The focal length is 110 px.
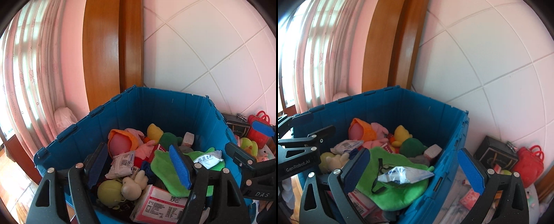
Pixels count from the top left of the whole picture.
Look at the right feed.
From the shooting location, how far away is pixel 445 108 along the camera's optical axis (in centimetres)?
47.8

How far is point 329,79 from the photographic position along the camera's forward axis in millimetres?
842

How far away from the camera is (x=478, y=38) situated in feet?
1.258

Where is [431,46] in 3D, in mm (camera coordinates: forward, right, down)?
(540, 104, -429)

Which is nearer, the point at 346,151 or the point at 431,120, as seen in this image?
the point at 346,151

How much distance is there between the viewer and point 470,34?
0.394 m

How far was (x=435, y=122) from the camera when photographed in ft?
1.710

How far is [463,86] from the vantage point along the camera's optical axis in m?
0.538

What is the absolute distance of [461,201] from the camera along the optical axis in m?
0.313

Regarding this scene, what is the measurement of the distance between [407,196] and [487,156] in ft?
1.673

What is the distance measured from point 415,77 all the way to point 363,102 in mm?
399

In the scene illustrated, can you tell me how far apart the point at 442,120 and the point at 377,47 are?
612mm

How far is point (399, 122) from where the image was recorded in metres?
0.637

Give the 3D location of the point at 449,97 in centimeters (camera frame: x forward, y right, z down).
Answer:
(60.2, 21.0, -12.1)

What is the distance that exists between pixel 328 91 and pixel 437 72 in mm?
1136

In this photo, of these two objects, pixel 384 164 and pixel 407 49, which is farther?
pixel 407 49

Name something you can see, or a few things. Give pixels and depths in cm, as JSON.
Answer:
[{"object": "crinkled white packet", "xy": [404, 175], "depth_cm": 16.4}]

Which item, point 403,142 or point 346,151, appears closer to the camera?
point 346,151
